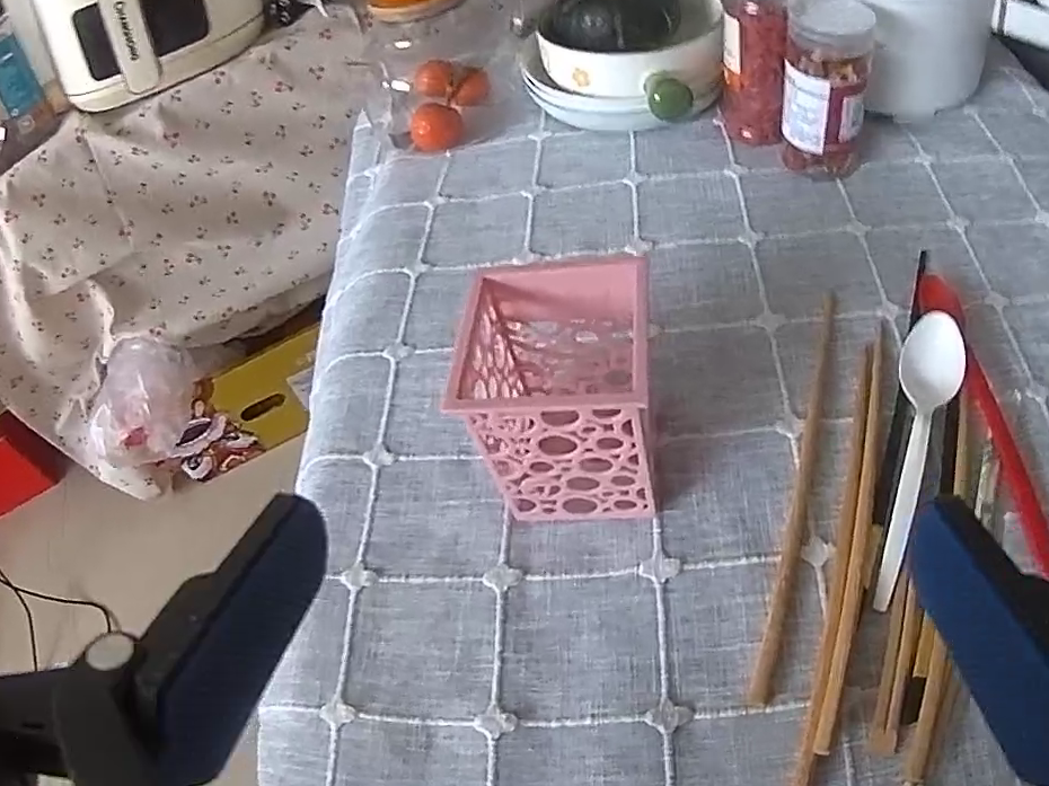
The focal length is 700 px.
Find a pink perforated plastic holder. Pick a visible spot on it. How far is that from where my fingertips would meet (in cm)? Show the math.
Where the fingertips would meet: pixel (614, 489), depth ≈ 13.1 cm
Pink perforated plastic holder: pixel (562, 405), depth ≈ 24.4 cm
Forward = object depth − fingertip depth = 24.4 − 13.1 = 11.3 cm
Right of the fingertips ≈ -1.9 cm
Down from the fingertips ≈ -0.1 cm
Straight-line distance = √(forward² + right² + down²) = √(11.3² + (-1.9)² + (-0.1)²) = 11.5 cm
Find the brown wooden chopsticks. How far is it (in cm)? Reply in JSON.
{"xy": [799, 489], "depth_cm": 30.7}
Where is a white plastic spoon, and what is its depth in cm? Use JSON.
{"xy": [923, 422], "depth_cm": 30.7}
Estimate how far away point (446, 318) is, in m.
0.408
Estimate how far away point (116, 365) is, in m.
0.535
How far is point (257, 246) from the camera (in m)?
0.636
